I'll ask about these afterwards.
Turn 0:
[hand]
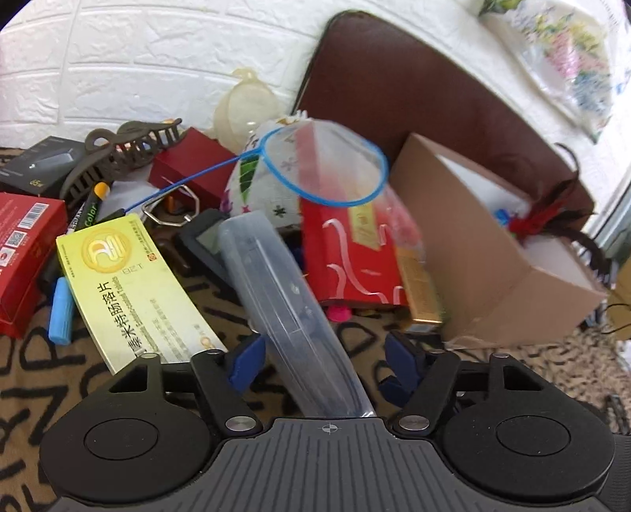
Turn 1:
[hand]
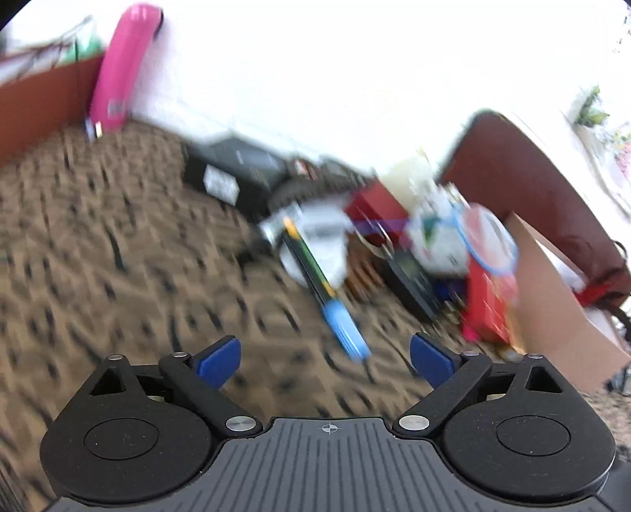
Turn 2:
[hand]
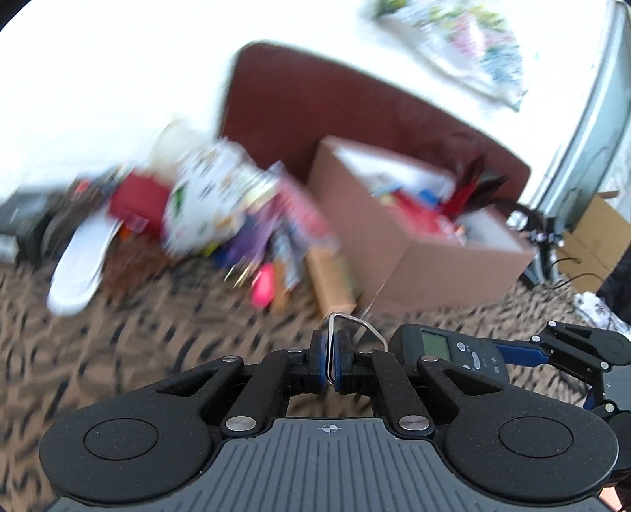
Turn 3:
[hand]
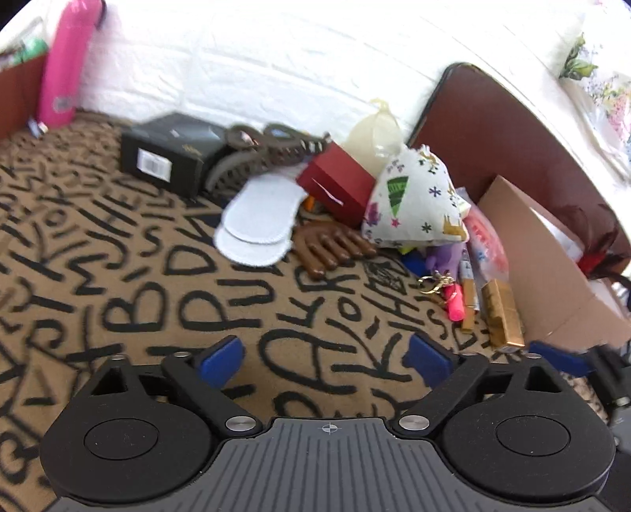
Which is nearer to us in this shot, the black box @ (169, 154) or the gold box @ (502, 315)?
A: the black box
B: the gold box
A
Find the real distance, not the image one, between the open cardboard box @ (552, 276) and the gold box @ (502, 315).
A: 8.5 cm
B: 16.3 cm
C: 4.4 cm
A
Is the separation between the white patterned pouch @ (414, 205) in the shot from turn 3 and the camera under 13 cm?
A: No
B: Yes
A
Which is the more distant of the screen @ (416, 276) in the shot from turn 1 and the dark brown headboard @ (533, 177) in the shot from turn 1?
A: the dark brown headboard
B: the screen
A
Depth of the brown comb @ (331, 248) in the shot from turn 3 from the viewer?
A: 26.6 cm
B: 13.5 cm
A
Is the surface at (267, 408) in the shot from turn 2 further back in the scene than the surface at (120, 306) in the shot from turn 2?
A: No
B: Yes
A
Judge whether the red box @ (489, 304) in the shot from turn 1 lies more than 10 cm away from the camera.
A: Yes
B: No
A
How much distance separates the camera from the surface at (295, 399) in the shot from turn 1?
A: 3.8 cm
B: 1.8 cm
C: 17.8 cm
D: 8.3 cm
C
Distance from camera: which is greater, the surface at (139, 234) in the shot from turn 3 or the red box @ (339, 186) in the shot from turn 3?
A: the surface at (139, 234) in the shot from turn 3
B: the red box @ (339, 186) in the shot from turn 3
B
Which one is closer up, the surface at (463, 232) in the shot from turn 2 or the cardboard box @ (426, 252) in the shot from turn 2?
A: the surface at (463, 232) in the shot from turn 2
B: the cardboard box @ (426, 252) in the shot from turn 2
B
